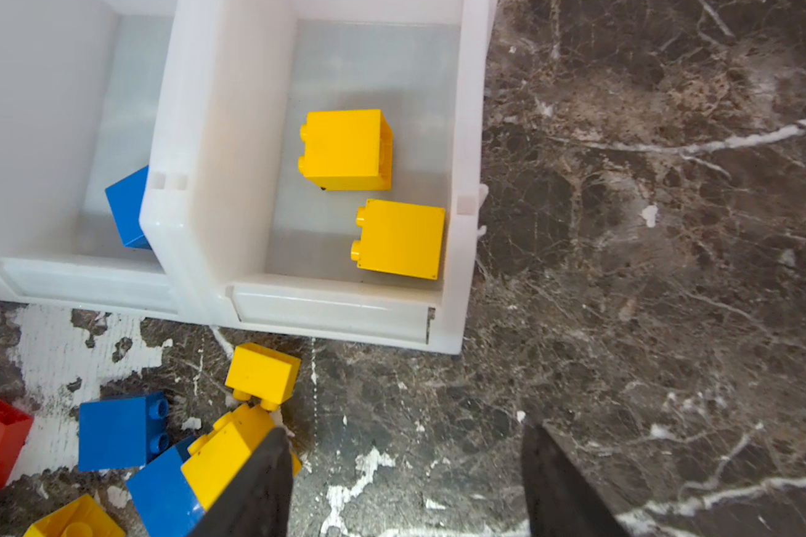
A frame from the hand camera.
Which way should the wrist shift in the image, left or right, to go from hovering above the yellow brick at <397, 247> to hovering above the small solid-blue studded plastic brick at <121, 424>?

Left

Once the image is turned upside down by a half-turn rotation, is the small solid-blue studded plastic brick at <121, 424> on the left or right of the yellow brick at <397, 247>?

Right

